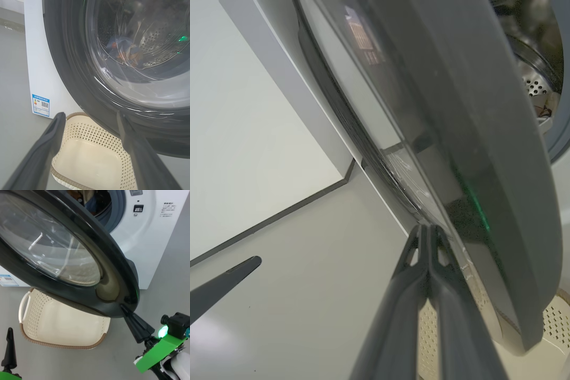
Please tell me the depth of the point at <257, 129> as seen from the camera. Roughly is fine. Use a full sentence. In camera coordinates, the point at <257, 129> has a depth of 1.55m.
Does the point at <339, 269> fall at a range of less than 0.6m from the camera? No.
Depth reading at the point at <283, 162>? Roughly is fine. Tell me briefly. The camera depth at the point at <283, 162> is 1.64m.
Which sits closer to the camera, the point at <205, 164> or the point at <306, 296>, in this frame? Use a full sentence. Between the point at <205, 164> and the point at <306, 296>, the one that comes first in depth is the point at <306, 296>.
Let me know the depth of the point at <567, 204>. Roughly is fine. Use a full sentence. In this image, the depth of the point at <567, 204> is roughly 0.29m.
